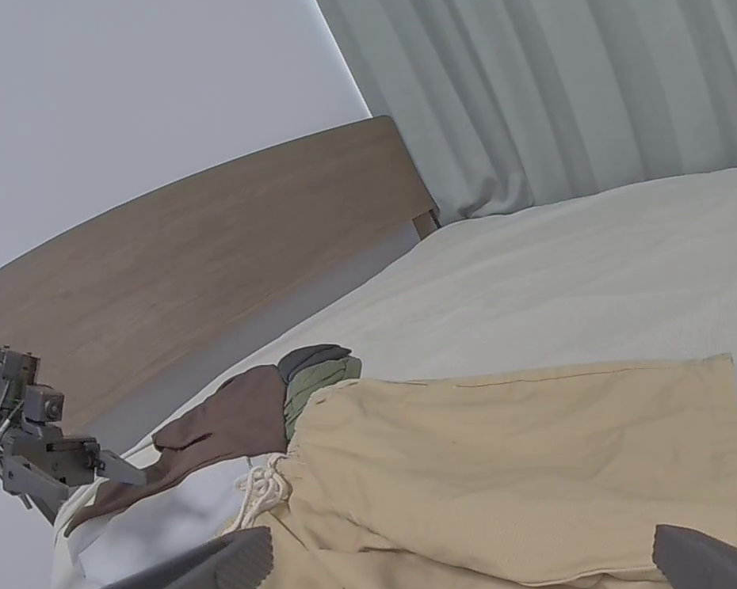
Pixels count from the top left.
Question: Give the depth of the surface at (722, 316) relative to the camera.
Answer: approx. 308 millimeters

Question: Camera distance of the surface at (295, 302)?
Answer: approx. 1198 millimeters

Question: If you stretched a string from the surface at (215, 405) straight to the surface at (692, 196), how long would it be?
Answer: approx. 972 millimeters

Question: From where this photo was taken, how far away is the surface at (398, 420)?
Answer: approx. 385 millimeters

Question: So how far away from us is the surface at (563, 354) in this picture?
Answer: approx. 399 millimeters

